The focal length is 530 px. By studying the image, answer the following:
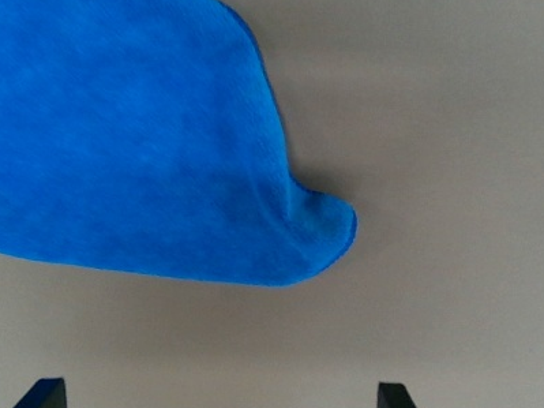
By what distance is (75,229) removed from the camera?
33.5cm

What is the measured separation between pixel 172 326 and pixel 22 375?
130 millimetres

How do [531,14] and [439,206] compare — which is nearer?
[531,14]

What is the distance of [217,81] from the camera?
29.6 centimetres

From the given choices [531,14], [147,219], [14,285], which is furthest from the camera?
[14,285]

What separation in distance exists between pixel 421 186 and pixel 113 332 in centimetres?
23.7

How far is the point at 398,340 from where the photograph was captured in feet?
1.24

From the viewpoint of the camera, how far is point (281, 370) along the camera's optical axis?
39.4 cm

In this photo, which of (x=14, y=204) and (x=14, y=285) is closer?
(x=14, y=204)

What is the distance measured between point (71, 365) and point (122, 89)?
0.22 m

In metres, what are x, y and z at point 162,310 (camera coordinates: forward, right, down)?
(0.370, -0.077, 0.075)

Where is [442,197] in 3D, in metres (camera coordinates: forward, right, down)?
(0.328, 0.105, -0.004)

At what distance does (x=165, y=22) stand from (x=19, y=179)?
135mm

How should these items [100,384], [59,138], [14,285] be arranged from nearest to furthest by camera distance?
[59,138] < [14,285] < [100,384]

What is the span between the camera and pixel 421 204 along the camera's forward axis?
330 millimetres

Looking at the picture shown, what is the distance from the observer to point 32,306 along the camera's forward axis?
369mm

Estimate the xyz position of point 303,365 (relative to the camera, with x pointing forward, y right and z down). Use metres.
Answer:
(0.391, 0.023, 0.119)

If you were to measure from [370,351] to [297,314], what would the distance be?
6.2cm

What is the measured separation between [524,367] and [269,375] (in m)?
0.19

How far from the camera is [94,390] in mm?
406

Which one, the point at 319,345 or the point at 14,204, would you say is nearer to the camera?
the point at 14,204

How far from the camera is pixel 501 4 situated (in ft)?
0.91

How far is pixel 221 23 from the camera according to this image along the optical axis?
0.28 meters
